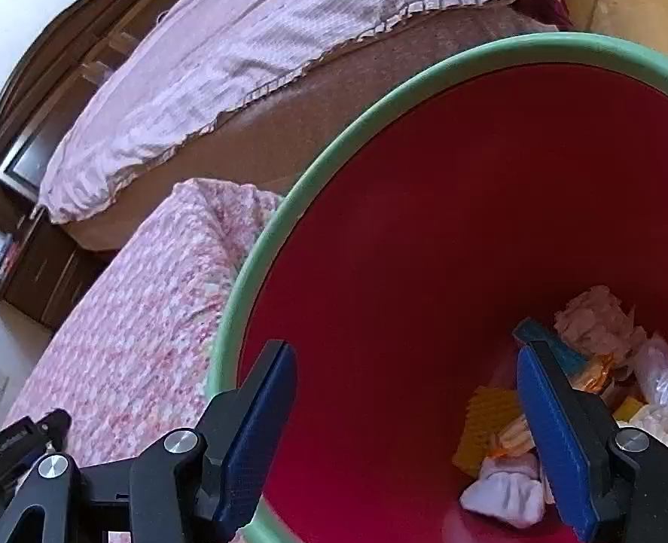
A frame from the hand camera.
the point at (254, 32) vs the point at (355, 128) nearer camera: The point at (355, 128)
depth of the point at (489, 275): 31.2 centimeters
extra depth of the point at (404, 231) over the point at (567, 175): 4.3 centimeters
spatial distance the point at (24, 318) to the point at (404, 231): 227.3 centimeters
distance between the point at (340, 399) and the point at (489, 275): 13.6 centimeters
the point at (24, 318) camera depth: 190.0 centimeters
